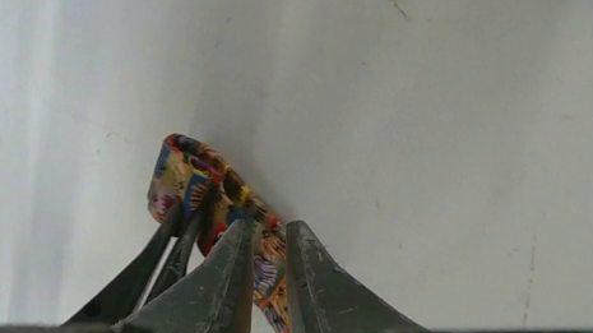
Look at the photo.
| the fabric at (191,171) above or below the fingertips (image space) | Above |
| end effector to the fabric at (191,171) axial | 102 millimetres |
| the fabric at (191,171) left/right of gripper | Left |
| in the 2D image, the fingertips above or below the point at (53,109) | Below |
